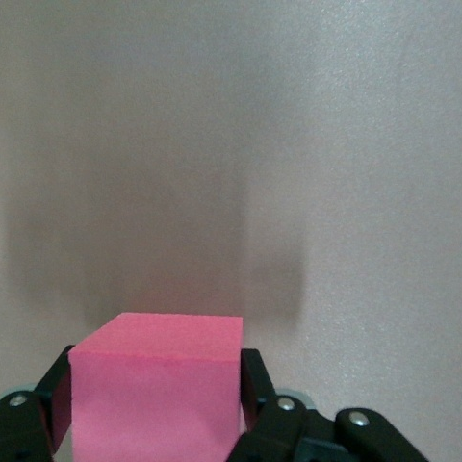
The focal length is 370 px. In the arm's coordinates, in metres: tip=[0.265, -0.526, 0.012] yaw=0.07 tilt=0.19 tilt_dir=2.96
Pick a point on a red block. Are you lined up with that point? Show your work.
Red block: pixel (157, 386)
Spot straight below the gripper: (162, 376)
Gap right in the picture ≈ 0.008 m
Gap up in the picture ≈ 0.010 m, ignoring height (the point only appears below the landing spot because of the viewpoint)
Picture right, in the arm's axes = (cos(yaw), sin(yaw)) = (cos(0.07), sin(0.07)) = (0.998, 0.070)
Picture up, in the arm's axes = (-sin(yaw), cos(yaw)) = (-0.070, 0.998)
Move = gap right × picture right + gap up × picture up = 0.008 × (0.998, 0.070) + 0.010 × (-0.070, 0.998) = (0.007, 0.011) m
New position = tip + move = (0.265, -0.526) + (0.007, 0.011) = (0.272, -0.515) m
Length of the move = √(0.007² + 0.011²) = 0.013 m
Lined up (within 0.02 m)? 0.013 < 0.02, so yes
